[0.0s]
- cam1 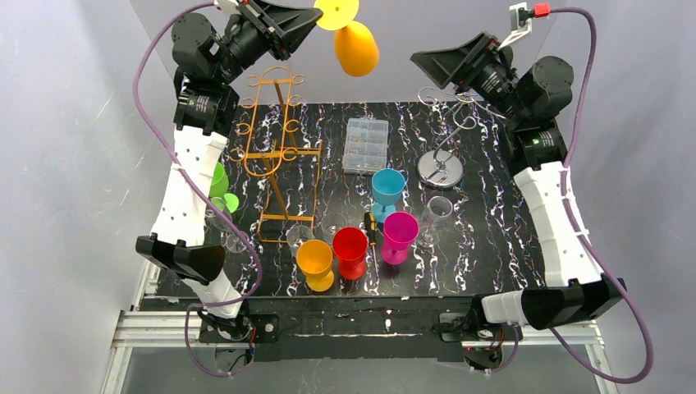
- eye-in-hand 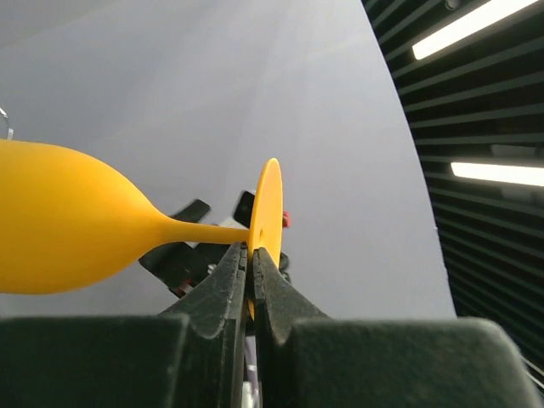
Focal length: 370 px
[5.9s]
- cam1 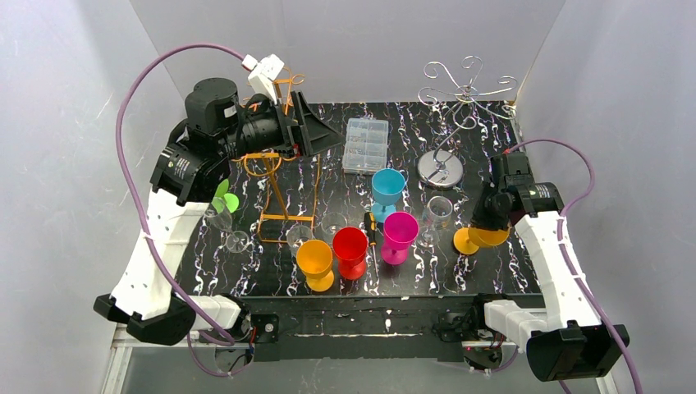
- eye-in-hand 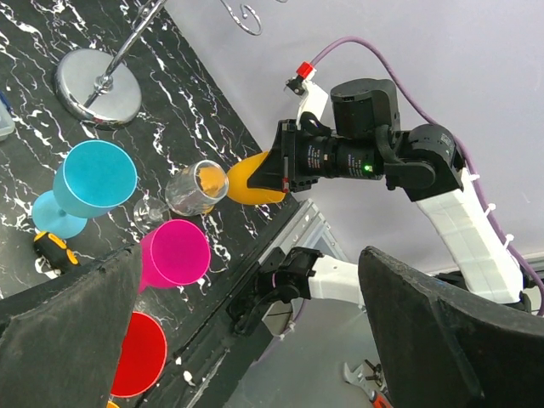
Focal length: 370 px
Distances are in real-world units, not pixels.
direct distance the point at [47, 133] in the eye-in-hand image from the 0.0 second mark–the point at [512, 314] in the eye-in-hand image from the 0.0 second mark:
131.8 inches
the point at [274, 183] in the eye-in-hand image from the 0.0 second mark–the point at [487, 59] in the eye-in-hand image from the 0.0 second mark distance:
97.3 inches
